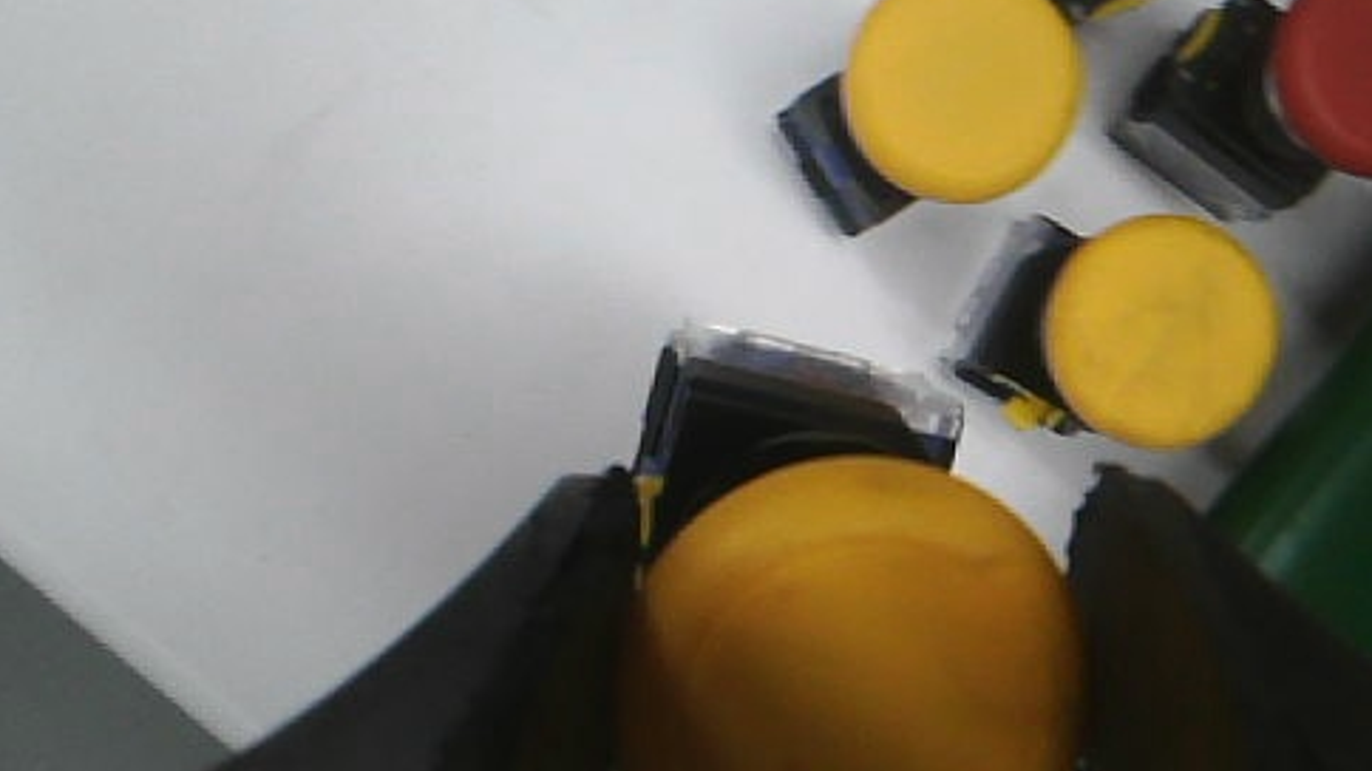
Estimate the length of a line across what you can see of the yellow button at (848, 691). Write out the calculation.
Real size ≈ 3.8 cm
Edge pixels: (619, 691), (1078, 691)
Apparent size = 1078 − 619 = 459 px
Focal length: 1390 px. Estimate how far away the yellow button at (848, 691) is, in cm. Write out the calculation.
Distance = focal length × real size / apparent size = 1390 × 3.8 / 459 = 11.5 cm
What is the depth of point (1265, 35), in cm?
26.3
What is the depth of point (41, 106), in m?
0.263
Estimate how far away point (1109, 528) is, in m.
0.118
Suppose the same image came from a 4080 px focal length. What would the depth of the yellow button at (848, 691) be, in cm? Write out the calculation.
Distance = focal length × real size / apparent size = 4080 × 3.8 / 459 = 33.8 cm
